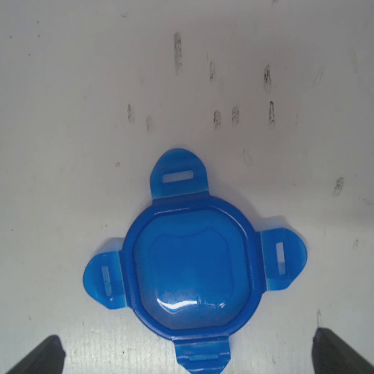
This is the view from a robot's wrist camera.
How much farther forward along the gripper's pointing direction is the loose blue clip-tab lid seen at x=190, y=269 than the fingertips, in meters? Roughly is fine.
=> 0.05 m
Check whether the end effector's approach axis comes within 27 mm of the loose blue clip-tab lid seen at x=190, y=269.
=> Yes
